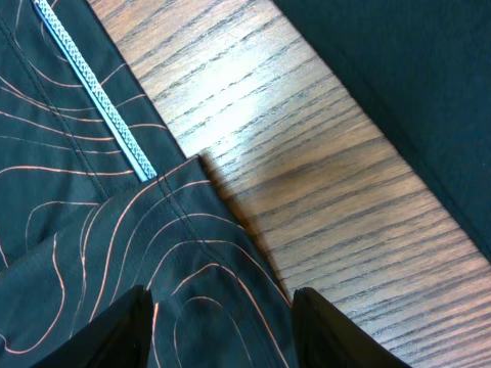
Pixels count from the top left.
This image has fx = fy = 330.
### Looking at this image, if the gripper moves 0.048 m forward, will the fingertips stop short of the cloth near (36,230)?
yep

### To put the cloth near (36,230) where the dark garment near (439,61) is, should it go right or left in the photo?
right

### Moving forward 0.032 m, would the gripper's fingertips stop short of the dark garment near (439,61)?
yep

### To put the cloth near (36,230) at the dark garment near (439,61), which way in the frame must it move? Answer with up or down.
up

